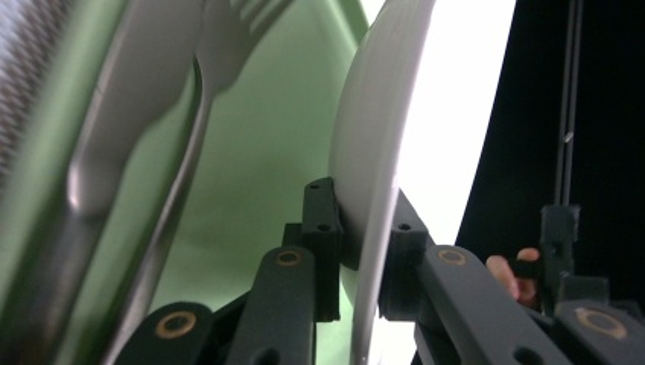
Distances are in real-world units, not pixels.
Question: Say how far pixel (227, 165) is from pixel (381, 218).
Answer: 7.2cm

Question: What is the depth value of pixel (190, 294)?
Answer: 11.1cm

Question: Between pixel (368, 260) and pixel (248, 166), what's the distance?
Answer: 7.8cm

Question: From the camera's point of view, is pixel (227, 165) or pixel (569, 23) farther away?
Answer: pixel (569, 23)

